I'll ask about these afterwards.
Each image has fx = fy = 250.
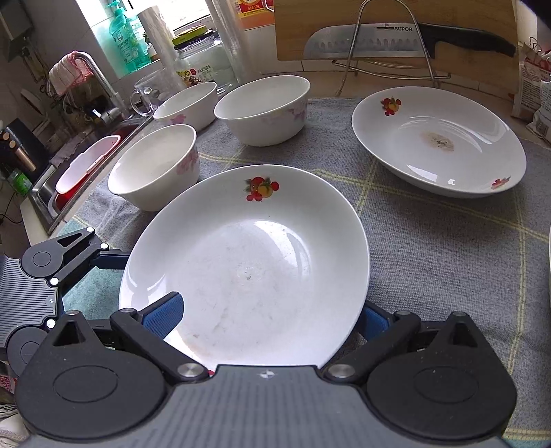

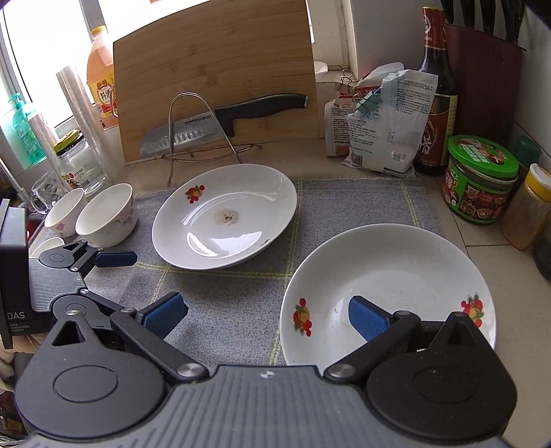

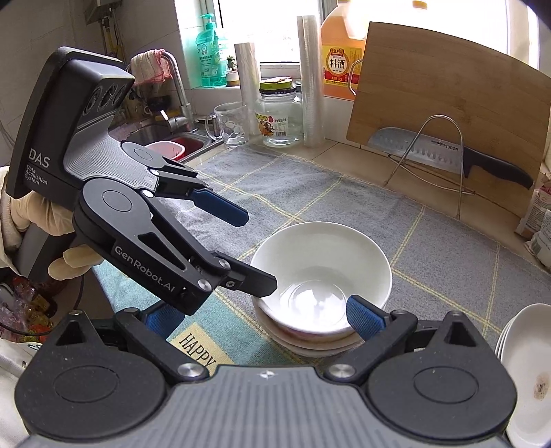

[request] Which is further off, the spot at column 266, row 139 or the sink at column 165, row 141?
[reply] The sink at column 165, row 141
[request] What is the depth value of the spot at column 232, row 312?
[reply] 26.8 centimeters
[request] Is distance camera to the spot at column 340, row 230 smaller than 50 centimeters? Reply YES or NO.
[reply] YES
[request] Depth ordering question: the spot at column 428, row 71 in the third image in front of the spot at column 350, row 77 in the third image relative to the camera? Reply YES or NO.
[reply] YES
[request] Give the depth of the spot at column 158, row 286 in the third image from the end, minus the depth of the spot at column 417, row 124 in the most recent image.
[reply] -14.3 centimeters
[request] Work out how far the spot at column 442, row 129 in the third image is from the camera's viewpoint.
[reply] 30.5 centimeters
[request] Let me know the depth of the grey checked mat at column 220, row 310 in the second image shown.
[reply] 24.2 centimeters
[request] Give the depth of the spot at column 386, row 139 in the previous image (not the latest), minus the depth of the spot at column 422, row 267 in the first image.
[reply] 14.4 centimeters
